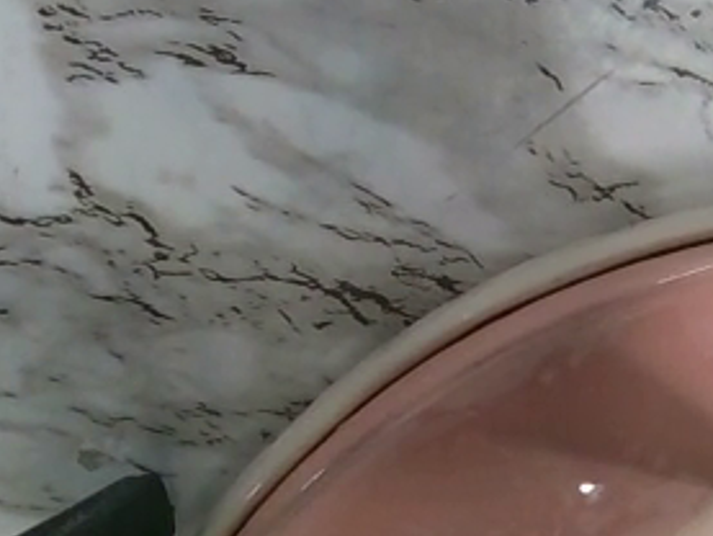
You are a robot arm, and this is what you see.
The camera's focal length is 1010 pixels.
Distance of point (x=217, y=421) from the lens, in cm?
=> 15.2 centimeters
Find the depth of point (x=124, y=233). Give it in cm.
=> 13.8 centimeters
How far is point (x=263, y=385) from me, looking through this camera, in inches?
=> 5.9 inches
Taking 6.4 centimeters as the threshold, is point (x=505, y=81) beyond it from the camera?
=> yes
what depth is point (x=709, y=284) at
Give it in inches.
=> 5.5 inches
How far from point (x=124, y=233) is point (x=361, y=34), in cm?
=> 4.0 centimeters
